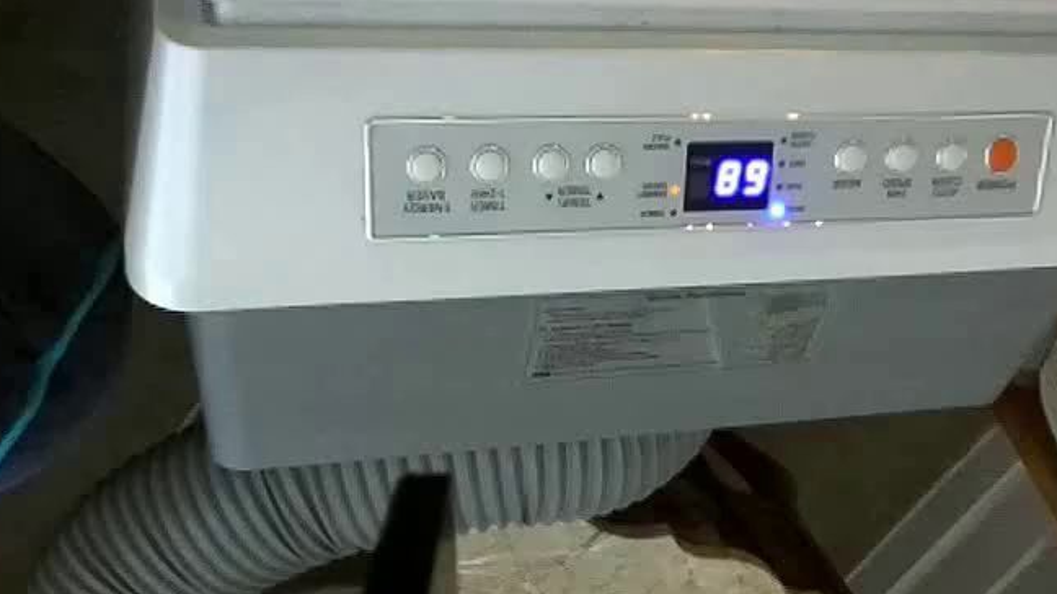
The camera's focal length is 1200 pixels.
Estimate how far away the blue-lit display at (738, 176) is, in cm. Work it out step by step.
True size ≈ 3.8 cm
Opposite edges: (687, 176), (772, 176)
Apparent size = 772 - 687 = 85 px
Distance from the camera = focal length × true size / apparent size = 1200 × 3.8 / 85 = 53.6 cm
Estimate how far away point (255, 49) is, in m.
0.445
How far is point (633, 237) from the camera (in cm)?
51.1
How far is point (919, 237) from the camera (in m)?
0.553
